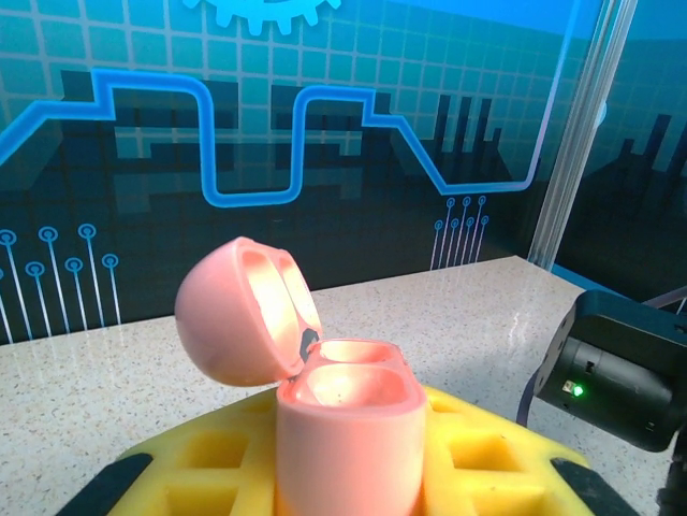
does the camera sit more than 0.25 m from the point at <360, 59>
Return a boolean.
=> True
the point at <531, 323> or the point at <300, 52> nearer to camera
=> The point at <300, 52>.
which one closer to camera, the point at <225, 240> or the point at <552, 401>?
=> The point at <552, 401>.
What depth does the camera see the point at <6, 318> at in metres?
=> About 0.464 m.
Tell me how far it is between the point at <552, 401> and the point at <300, 52>. Answer in metres.
=> About 0.460 m.
Using depth, how far is the point at <461, 125> from the point at <225, 240> in metres?
=> About 0.405 m.
What's the range from the camera to the point at <461, 125> in metres?
=> About 0.662 m.
